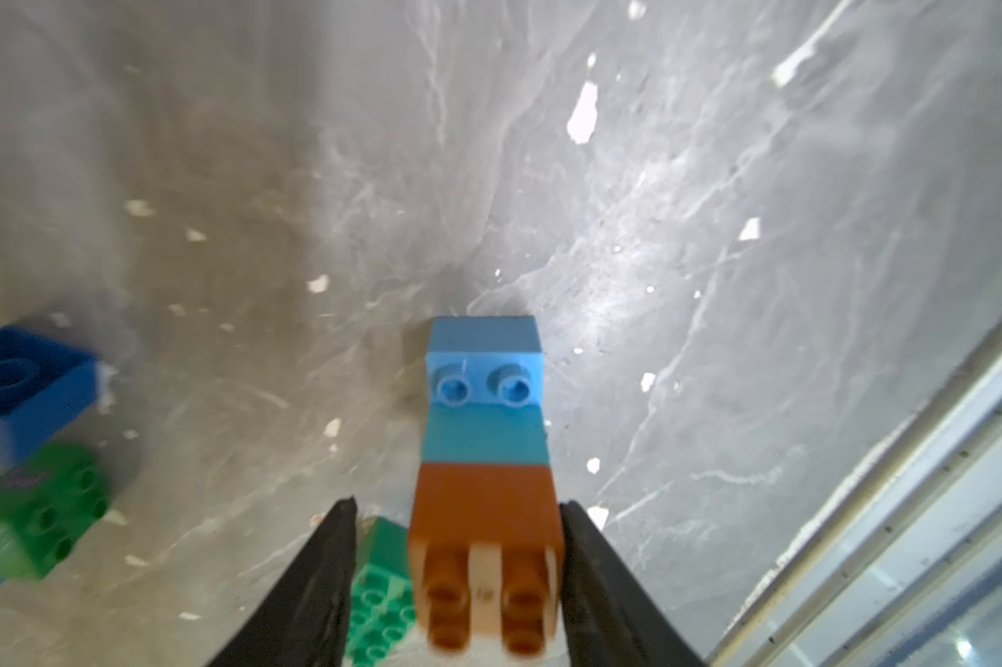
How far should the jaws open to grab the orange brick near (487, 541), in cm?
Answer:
I'd put it at 3.1cm.
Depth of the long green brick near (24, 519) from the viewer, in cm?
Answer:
That's 14.1cm.
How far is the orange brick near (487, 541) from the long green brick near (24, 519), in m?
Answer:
They're about 0.170m apart.
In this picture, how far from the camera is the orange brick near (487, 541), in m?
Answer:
0.080m from the camera.
